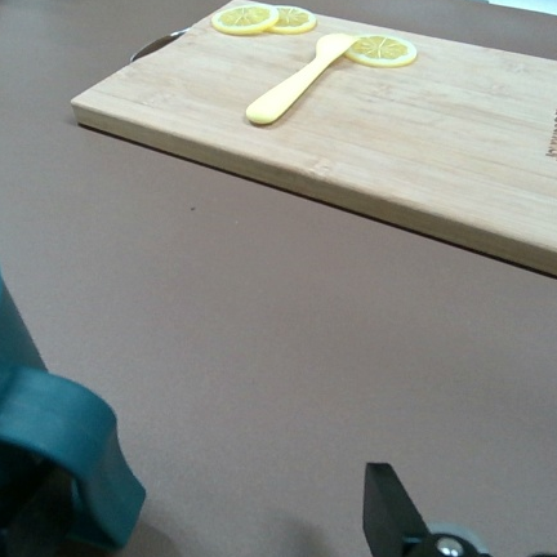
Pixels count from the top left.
The along-axis distance from the fingertips to the rectangular wooden cutting board seen at (466,146) works out to 0.156 m.
Measured against the claw, the rectangular wooden cutting board seen at (466,146) lies right.
